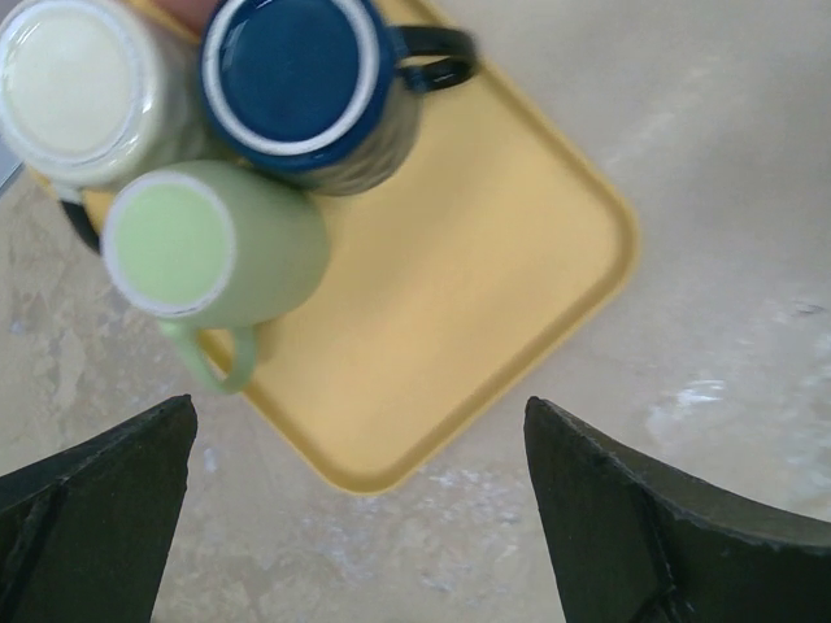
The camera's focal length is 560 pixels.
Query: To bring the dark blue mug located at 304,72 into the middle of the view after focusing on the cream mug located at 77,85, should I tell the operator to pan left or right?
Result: Right
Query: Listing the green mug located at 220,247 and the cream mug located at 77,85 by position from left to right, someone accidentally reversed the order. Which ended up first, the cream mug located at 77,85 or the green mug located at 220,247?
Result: The green mug
